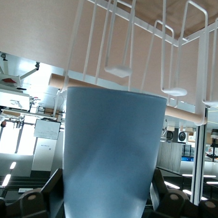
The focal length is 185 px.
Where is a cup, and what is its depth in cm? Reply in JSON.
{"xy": [112, 152], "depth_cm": 10.7}
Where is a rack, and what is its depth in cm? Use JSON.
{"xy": [162, 51], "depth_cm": 28.1}
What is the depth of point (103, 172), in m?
0.11
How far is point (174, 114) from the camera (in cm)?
26.7
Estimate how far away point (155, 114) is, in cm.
11.3
